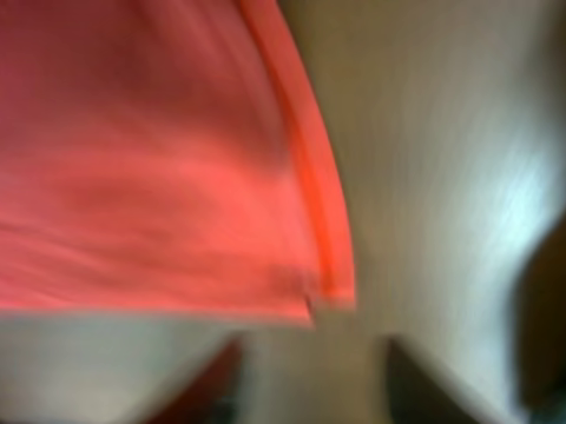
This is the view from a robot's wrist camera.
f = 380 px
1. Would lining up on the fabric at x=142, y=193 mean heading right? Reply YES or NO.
NO
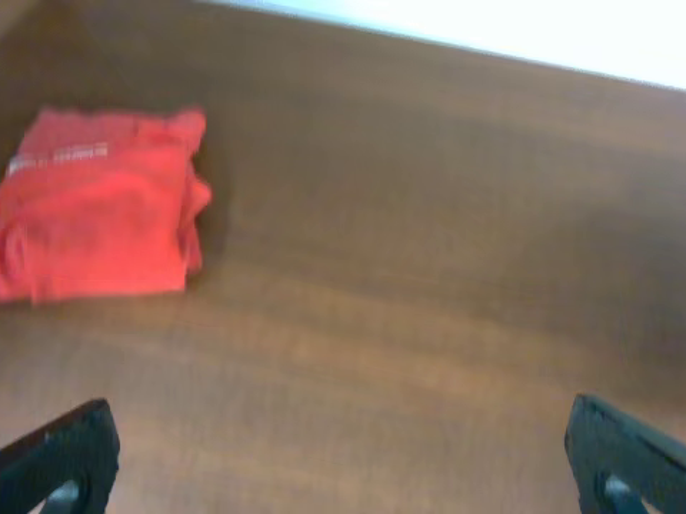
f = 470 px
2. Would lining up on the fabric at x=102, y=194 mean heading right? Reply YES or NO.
NO
